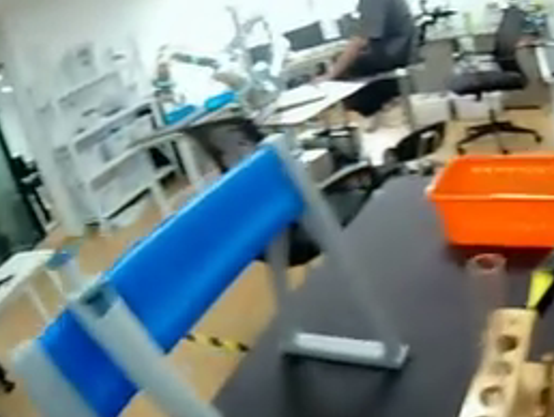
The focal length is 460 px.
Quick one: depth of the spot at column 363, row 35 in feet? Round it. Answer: 8 feet.
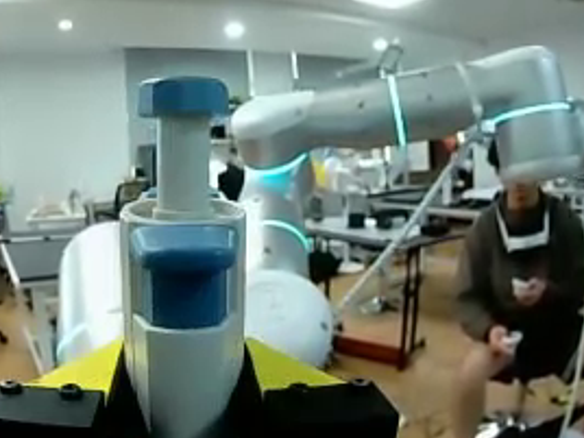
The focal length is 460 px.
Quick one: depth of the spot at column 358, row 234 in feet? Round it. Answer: 8 feet.
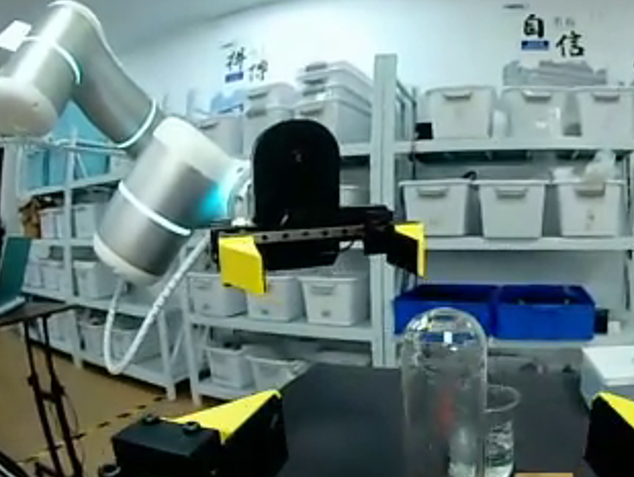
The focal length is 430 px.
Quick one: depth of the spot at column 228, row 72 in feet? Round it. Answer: 10 feet.
